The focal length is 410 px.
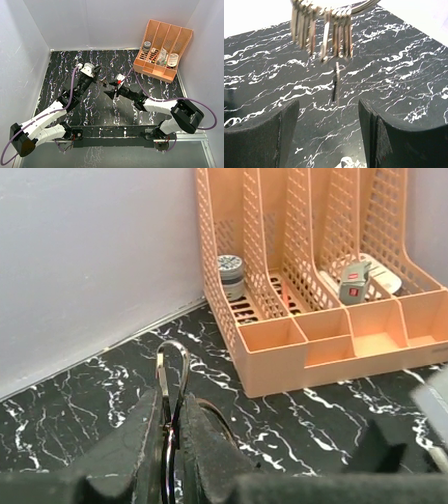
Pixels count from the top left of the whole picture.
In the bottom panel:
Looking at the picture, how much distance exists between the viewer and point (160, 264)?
2.403 ft

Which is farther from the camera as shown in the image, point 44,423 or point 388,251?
point 388,251

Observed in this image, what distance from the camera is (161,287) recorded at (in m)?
0.757

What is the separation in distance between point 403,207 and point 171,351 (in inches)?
17.74

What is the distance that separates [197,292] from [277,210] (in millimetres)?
214

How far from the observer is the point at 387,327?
655 mm

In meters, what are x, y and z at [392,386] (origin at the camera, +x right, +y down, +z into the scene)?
(0.241, 0.073, 0.614)

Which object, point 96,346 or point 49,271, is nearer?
point 49,271

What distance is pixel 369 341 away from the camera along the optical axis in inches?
25.81

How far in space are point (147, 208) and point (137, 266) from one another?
9.9cm

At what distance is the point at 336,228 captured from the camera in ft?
2.541

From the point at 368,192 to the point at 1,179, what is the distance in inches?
24.18

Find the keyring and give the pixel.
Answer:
(174, 377)

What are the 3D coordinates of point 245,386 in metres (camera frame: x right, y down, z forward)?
(0.030, 0.074, 0.598)

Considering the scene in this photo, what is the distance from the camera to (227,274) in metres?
0.754

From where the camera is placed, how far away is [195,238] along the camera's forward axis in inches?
29.88

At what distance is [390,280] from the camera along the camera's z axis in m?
0.744

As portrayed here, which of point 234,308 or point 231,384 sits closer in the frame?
point 231,384
